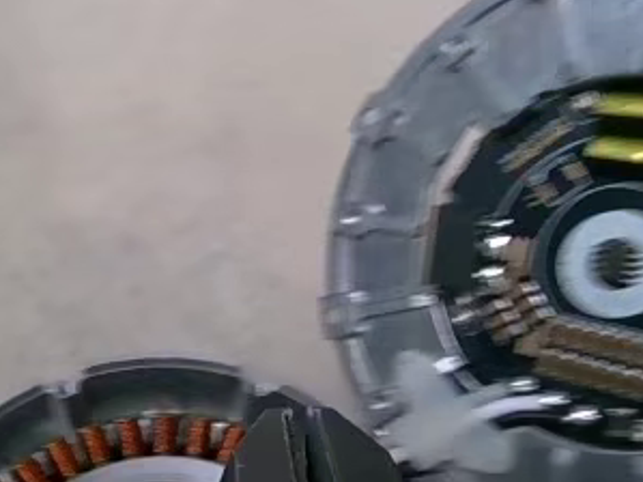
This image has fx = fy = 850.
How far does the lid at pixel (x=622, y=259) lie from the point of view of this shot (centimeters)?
11.6cm
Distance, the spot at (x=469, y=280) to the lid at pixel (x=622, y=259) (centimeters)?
2.0cm
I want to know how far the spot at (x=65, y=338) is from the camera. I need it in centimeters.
16.3cm
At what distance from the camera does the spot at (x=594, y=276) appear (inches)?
4.6in
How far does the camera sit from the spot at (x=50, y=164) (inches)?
7.5in
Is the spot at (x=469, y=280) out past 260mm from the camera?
no
